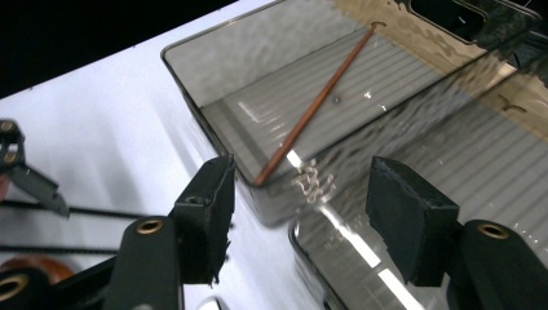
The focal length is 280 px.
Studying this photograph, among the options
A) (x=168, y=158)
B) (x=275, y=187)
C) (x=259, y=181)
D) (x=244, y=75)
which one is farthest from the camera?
(x=244, y=75)

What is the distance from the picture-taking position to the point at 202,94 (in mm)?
282

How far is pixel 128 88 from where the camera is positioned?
12.71 inches

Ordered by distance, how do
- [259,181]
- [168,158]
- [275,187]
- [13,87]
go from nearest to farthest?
1. [275,187]
2. [259,181]
3. [168,158]
4. [13,87]

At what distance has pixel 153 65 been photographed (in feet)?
1.120

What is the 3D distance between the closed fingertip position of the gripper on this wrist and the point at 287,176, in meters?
0.044

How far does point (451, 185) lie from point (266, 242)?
154 millimetres

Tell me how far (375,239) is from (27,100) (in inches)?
15.75

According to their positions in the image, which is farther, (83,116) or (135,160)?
(83,116)

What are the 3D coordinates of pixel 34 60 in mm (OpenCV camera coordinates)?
(-316, -125, 368)

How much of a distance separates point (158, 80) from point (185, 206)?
298 mm

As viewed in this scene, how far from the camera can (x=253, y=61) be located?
0.947 feet

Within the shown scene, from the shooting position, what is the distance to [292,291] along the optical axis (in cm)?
19.3

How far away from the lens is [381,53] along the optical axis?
314 mm

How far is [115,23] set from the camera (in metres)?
0.385

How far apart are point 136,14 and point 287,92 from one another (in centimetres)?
26.3

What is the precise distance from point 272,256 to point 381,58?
241 millimetres

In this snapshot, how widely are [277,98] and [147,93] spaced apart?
0.483 ft

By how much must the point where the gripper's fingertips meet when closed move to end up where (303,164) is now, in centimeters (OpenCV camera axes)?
(0.7, -0.1, 4.4)

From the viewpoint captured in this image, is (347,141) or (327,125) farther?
(327,125)

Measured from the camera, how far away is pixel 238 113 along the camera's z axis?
0.936 ft

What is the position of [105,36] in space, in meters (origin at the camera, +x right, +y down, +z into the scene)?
(-0.233, -0.164, 0.387)

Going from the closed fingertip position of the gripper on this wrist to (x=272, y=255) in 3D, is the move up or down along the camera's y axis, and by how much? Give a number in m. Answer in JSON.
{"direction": "down", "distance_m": 0.068}

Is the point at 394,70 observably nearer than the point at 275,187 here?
No

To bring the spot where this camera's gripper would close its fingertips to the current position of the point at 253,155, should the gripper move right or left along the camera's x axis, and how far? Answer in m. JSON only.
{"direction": "left", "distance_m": 0.027}

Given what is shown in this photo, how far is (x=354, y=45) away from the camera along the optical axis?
0.324 m

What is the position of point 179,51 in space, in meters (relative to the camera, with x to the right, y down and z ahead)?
(-0.080, -0.087, 0.235)
